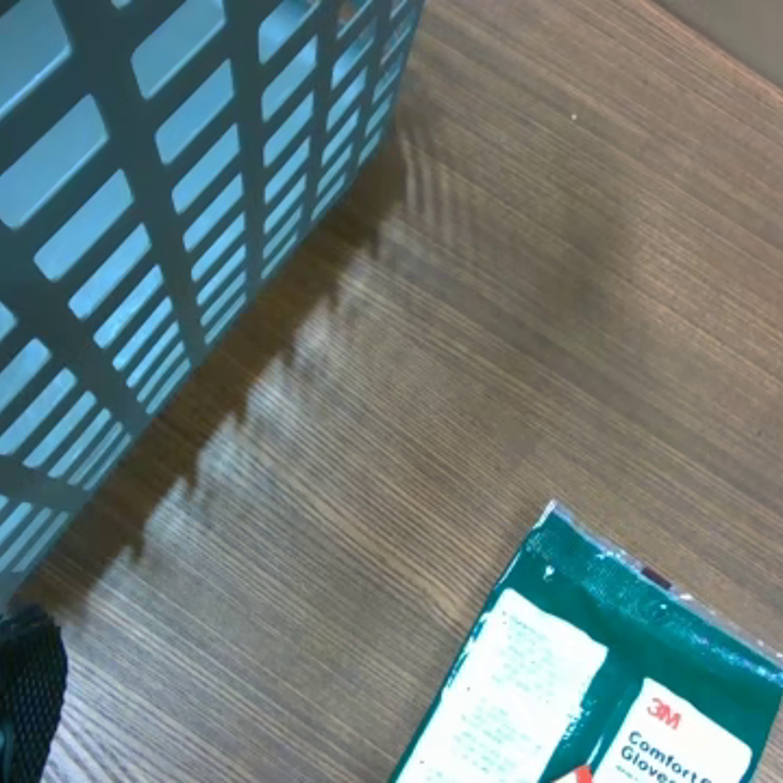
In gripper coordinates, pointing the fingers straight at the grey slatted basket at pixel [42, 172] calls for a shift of 71 mm to the left and 52 mm up.
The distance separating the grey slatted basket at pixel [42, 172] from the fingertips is 107 mm.
